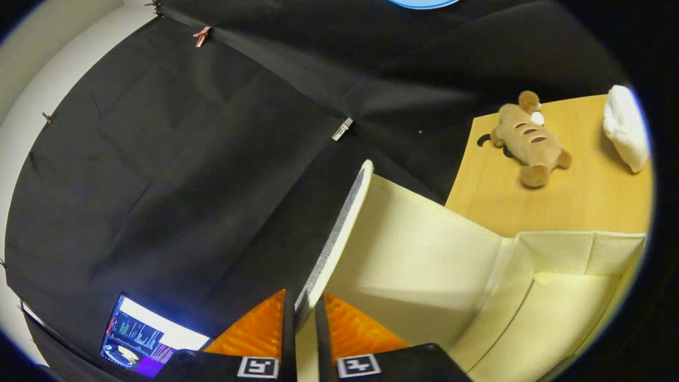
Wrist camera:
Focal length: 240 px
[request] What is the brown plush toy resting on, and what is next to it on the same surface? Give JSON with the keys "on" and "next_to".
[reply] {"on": "wooden surface", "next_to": "white cloth-like item"}
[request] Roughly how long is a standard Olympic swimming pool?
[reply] An Olympic swimming pool is 50 metres long.
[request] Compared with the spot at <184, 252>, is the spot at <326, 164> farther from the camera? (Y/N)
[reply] Y
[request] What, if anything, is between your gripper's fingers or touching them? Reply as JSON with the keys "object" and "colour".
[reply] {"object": "edge of a flap or lid", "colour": "cream"}
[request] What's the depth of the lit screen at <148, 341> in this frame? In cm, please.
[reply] 43.6
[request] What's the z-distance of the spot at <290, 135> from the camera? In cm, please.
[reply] 82.3
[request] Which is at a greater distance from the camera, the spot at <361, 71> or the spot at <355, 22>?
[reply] spot at <361, 71>
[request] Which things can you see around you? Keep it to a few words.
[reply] Cream box, plush toy, white cloth-like item, wooden surface, black sheeting, clips, lit screen, blue object
